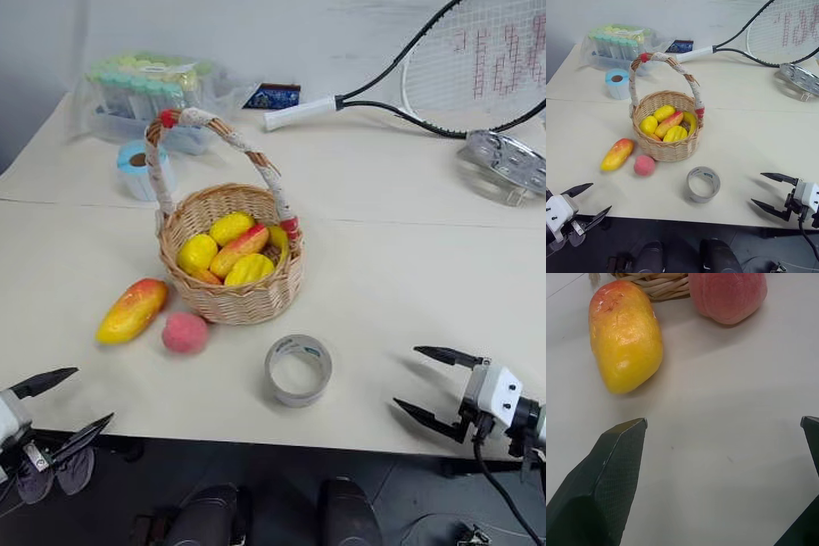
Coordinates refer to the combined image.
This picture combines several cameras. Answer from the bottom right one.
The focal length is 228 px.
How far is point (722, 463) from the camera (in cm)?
12.9
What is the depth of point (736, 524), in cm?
10.9
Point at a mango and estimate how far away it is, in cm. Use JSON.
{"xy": [625, 337], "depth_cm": 15.1}
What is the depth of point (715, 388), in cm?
16.1
